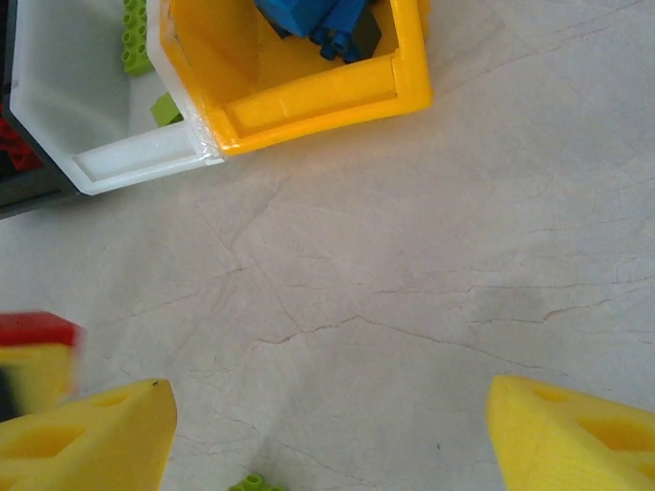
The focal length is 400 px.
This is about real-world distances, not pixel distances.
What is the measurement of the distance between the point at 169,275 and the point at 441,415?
195 millimetres

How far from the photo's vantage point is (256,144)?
0.736 ft

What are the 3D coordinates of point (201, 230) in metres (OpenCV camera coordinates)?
(-0.082, -0.011, 0.273)

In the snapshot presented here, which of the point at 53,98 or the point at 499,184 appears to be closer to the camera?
the point at 499,184

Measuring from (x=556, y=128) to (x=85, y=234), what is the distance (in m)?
0.332

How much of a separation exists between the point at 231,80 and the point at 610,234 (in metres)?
0.210

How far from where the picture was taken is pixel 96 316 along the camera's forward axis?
303 millimetres

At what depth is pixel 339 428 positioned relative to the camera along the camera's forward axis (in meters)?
0.216

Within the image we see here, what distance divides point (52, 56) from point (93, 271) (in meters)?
0.153

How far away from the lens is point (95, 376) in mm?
296

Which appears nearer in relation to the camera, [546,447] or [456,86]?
[546,447]

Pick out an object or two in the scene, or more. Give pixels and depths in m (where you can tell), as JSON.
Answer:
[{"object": "orange-yellow bin", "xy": [307, 102], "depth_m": 0.205}, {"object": "held red lego", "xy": [30, 328], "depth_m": 0.170}, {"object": "green lego", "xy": [254, 484]}]

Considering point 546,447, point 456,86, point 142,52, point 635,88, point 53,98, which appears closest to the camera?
point 546,447

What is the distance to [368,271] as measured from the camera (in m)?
0.221

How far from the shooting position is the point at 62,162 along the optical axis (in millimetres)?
264

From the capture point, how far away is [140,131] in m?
0.306

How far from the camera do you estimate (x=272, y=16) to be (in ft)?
0.710

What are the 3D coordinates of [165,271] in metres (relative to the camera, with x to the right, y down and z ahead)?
(-0.110, 0.017, 0.281)
